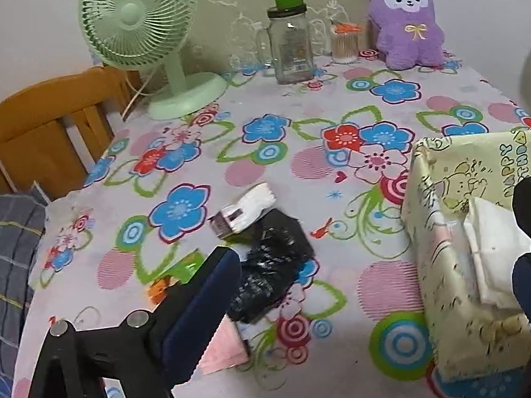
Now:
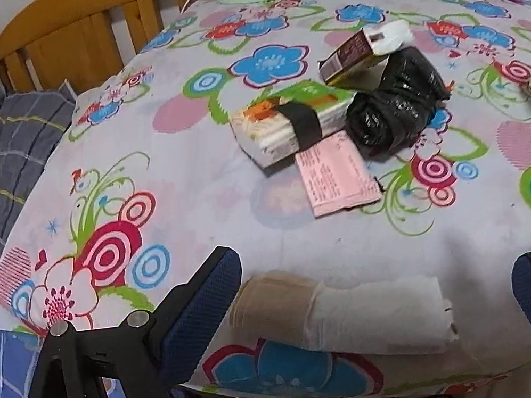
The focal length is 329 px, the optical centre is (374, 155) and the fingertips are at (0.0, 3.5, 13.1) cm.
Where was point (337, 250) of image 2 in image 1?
out of view
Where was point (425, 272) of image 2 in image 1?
out of view
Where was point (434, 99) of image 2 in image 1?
[297, 257]
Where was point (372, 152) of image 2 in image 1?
[243, 320]
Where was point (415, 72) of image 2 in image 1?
[273, 240]
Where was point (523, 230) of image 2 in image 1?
[361, 386]
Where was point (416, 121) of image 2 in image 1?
[272, 291]
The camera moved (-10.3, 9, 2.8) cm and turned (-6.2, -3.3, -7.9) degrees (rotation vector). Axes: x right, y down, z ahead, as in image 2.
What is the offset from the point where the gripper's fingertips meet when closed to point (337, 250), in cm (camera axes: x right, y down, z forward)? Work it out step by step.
Same point in image 1: out of view, so can't triangulate
Depth ≈ 16.2 cm
Right of the camera = (x - centre x) * depth / focal length = (337 - 374) * 16.2 / 329 = -1.8 cm
Down from the camera = (y - centre y) * depth / focal length = (250 - 155) * 16.2 / 329 = 4.7 cm
Offset = (right, down, depth) - fingertips = (-1.8, 4.7, 16.2) - (0.0, 3.5, 13.1) = (-1.8, 1.2, 3.1) cm
Would closing now pinch that exact spot? no
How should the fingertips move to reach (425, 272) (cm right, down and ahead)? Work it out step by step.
Same point in image 1: out of view, so can't triangulate
Depth ≈ 15.4 cm
Right of the camera ≈ 2.5 cm
Down from the camera ≈ 5.7 cm
Offset = (right, down, depth) - fingertips = (2.5, 5.7, 15.4) - (0.0, 3.5, 13.1) = (2.5, 2.2, 2.3) cm
Would closing now pinch that exact spot? no
